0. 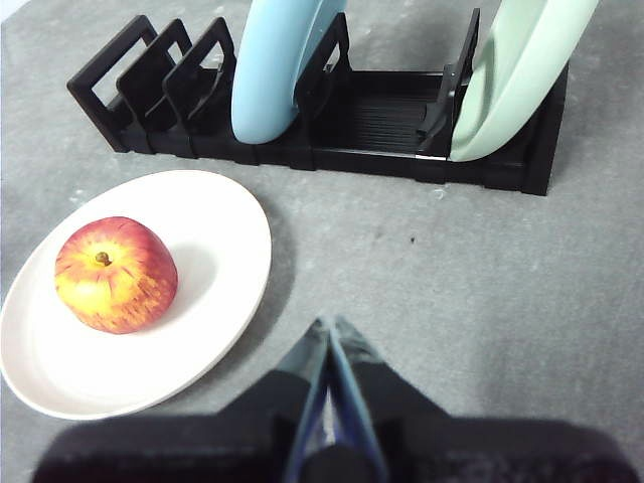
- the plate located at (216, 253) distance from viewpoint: 345 millimetres.
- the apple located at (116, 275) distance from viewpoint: 270 millimetres.
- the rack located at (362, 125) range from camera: 396 millimetres.
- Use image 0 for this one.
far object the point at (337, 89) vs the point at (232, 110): The point at (337, 89).
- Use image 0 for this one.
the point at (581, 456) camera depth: 53 millimetres.
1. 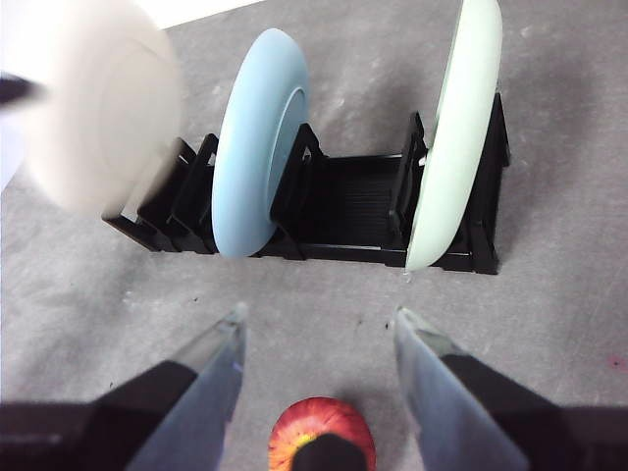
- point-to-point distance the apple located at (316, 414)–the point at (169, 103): 297 millimetres.
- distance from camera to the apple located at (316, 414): 293 millimetres.
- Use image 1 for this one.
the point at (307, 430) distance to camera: 290 millimetres.
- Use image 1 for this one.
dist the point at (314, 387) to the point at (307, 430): 77 millimetres.
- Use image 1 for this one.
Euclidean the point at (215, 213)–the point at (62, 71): 150 millimetres.
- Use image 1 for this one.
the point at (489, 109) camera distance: 234 millimetres.
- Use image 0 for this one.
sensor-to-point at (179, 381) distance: 271 millimetres.
